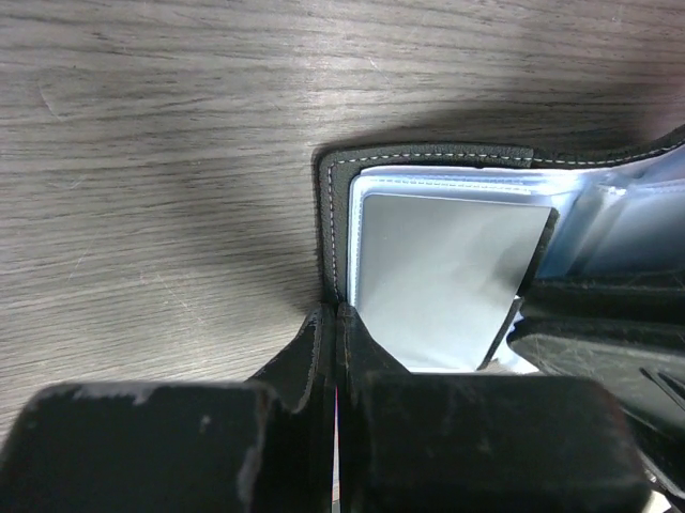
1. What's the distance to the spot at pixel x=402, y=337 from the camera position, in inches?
6.4 inches
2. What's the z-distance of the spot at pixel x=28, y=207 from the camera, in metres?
0.089 metres
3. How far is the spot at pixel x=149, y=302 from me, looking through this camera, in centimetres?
11.8 centimetres
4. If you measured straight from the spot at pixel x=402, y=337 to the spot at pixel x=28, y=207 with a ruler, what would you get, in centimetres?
12.4 centimetres
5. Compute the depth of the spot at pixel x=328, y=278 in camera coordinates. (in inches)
5.5 inches
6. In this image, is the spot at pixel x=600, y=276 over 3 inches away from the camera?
Yes
